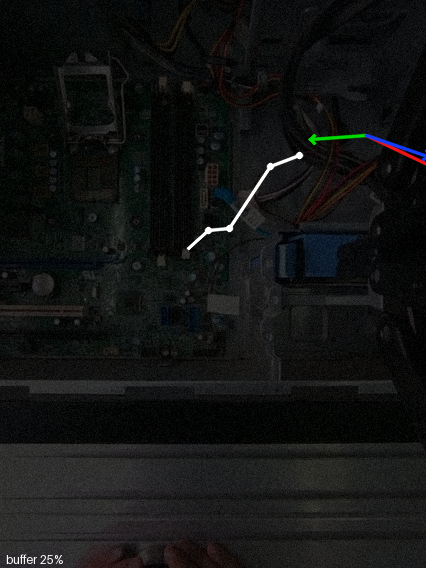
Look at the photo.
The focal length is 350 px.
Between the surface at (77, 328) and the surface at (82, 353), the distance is 0.9 inches.
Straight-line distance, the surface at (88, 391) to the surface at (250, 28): 9.8 inches.
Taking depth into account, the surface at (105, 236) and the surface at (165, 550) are 11.5 inches apart.
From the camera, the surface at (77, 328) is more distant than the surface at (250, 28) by 2.7 inches.
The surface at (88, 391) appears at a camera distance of 6.3 inches.
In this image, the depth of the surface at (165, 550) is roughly 12.5 inches.
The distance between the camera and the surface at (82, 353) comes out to 12.2 inches.
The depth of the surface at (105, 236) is 12.2 inches.
